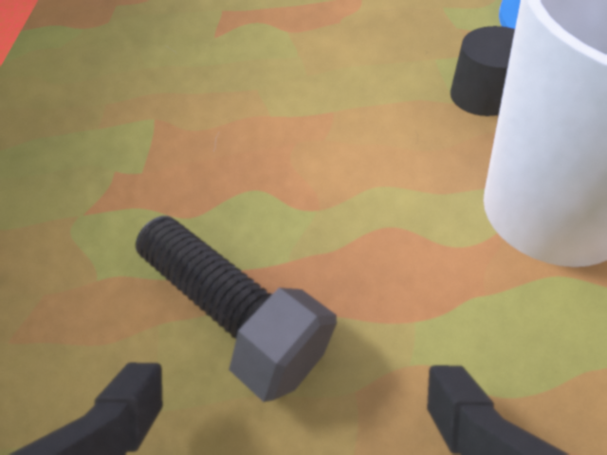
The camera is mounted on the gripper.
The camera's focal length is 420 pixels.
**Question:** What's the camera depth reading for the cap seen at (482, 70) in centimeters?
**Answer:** That's 19.3cm.

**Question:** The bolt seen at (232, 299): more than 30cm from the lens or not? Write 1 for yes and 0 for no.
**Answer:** 0

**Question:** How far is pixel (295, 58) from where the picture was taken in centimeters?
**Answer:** It's roughly 25.3cm from the lens.

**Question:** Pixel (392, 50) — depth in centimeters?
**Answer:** Depth: 24.9cm.

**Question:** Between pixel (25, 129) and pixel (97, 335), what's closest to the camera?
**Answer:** That's pixel (97, 335).

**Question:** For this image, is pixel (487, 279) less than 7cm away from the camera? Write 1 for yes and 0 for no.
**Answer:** 0

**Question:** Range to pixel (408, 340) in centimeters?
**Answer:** It's about 15.1cm away.

